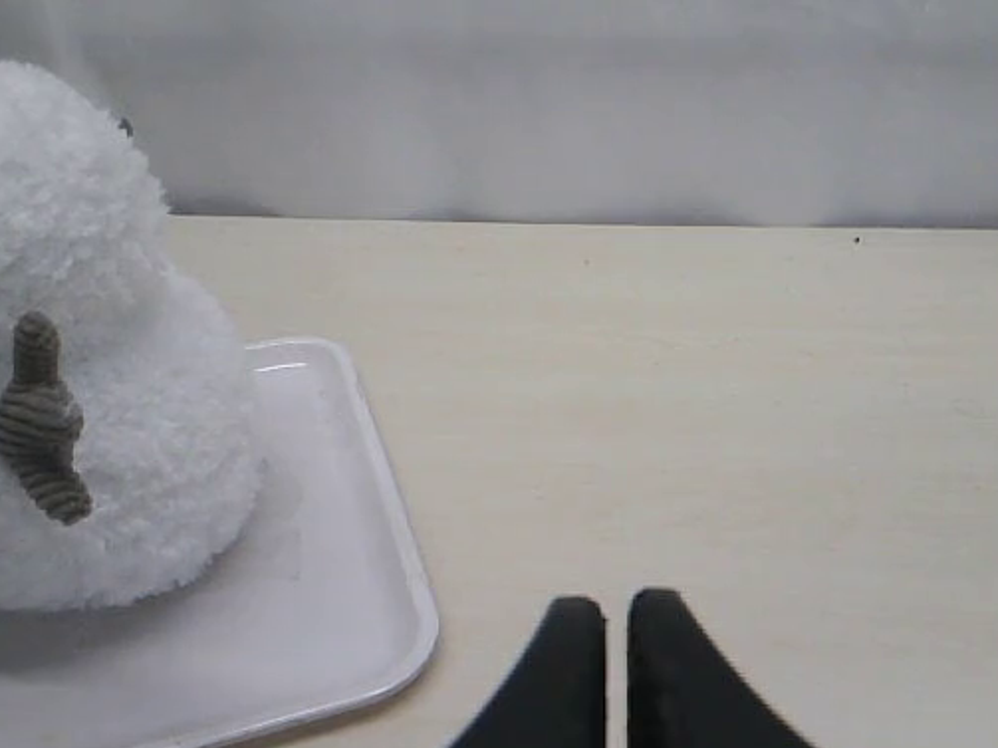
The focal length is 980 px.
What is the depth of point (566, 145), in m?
0.664
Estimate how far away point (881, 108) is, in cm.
64.1
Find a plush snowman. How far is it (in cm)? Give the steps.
Pixel: (106, 465)
Edges: (103, 112), (103, 606)
Apparent size = 606 − 112 = 494 px
Physical size ≈ 17.0 cm
Distance = focal length × physical size ÷ apparent size = 980 × 17.0 ÷ 494 = 33.7 cm
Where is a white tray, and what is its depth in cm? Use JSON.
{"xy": [312, 620], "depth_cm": 37.6}
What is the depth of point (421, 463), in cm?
45.8
